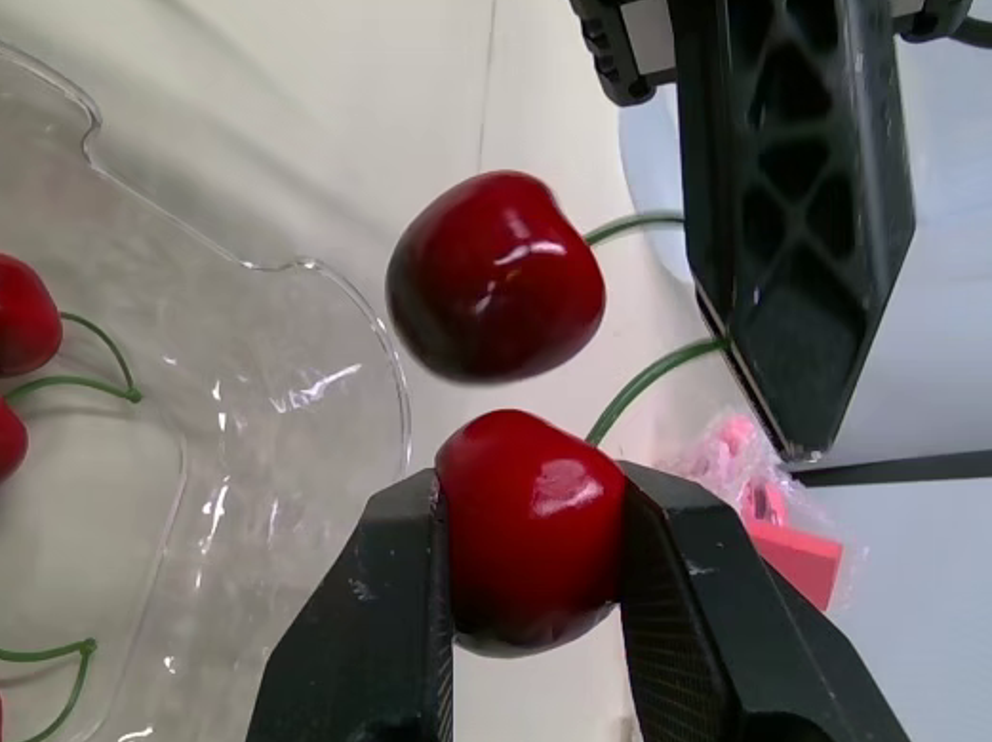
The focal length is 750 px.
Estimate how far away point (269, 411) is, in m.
0.26
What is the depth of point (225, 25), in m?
0.27
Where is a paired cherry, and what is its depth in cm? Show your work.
Position in the image: (492, 280)
Opposite edges: (398, 329), (581, 238)
Span in the image = √((581 − 398)² + (329 − 238)²) = 204 px
True span ≈ 2.9 cm
Depth = focal length × true span / span in the image = 750 × 2.9 / 204 = 10.7 cm
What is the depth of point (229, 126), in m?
0.26
